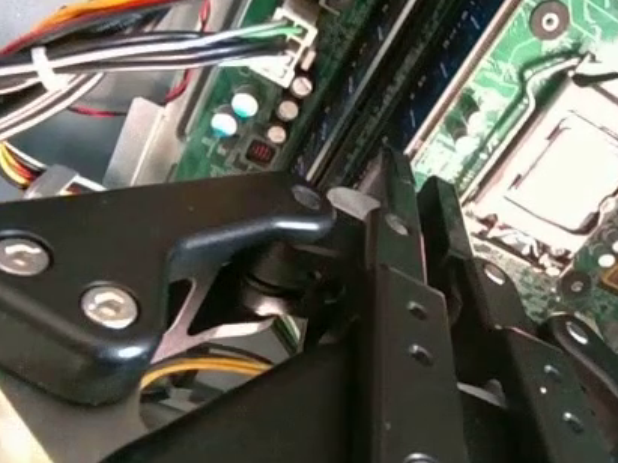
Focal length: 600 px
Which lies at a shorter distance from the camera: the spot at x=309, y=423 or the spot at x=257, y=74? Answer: The spot at x=309, y=423.
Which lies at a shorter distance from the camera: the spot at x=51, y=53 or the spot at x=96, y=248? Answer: The spot at x=96, y=248.
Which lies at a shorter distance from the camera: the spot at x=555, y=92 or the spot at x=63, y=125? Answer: The spot at x=555, y=92.
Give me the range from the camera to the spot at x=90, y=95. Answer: 8.3 inches.
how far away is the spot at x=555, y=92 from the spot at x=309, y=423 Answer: 5.8 inches.
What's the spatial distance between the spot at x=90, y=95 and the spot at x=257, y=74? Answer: 2.5 inches.
